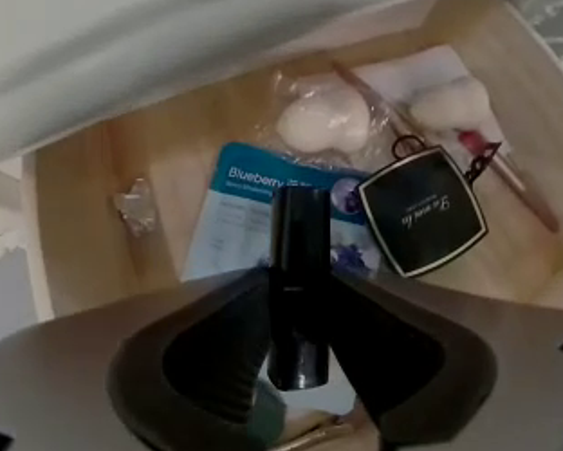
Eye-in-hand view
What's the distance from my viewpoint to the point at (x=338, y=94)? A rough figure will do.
Approx. 15 cm
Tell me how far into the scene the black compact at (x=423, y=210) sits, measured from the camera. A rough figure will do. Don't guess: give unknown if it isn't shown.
Approx. 14 cm
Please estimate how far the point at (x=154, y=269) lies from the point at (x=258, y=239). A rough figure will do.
Approx. 7 cm
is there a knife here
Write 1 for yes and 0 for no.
0
